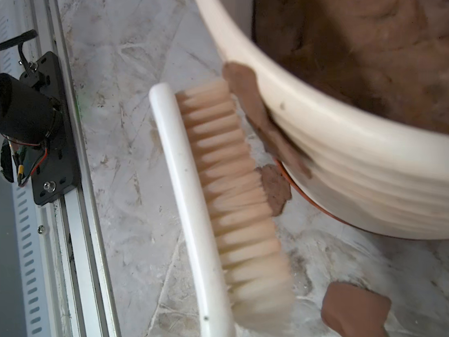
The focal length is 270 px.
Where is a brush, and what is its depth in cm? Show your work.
Pixel: (240, 267)
Edges: (191, 268), (284, 255)
Size in the image = sqrt((284 - 191)**2 + (268 - 255)**2) = 94 px
True size ~ 3.1 cm
Distance from the camera = focal length * true size / size in the image = 270 * 3.1 / 94 = 8.9 cm
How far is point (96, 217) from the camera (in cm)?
31.5
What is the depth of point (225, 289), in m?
0.083
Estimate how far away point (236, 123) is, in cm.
10.3
